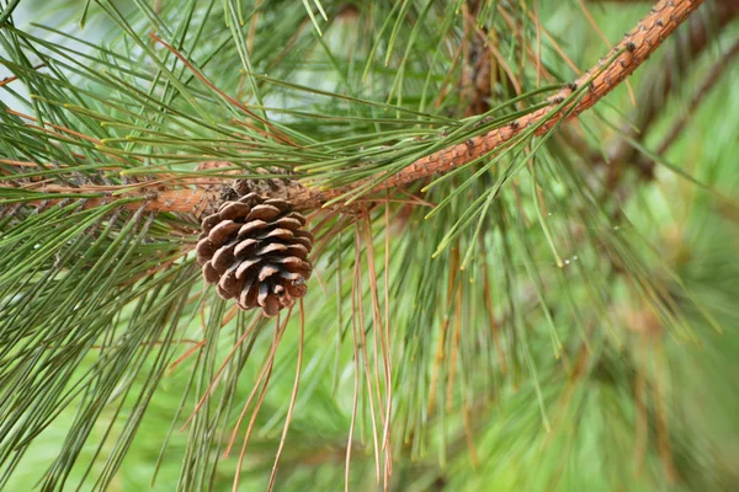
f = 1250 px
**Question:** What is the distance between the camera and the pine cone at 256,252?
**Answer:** ~20.5 inches

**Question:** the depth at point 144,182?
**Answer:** ~20.7 inches

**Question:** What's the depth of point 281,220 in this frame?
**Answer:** ~20.6 inches

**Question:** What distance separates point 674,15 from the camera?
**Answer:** ~20.6 inches

